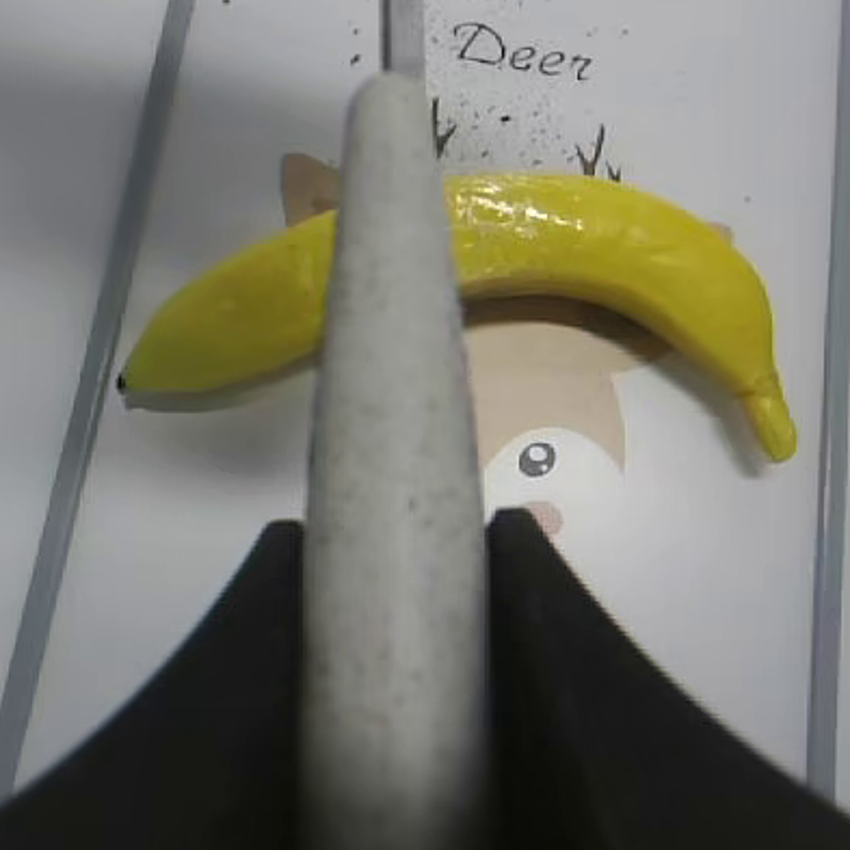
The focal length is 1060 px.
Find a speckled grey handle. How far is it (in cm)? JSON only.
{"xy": [392, 779], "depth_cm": 8.4}
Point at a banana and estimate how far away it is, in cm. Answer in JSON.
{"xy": [585, 238], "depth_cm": 29.4}
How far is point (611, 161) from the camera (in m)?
0.335
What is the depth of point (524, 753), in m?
0.088
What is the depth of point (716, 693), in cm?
29.6
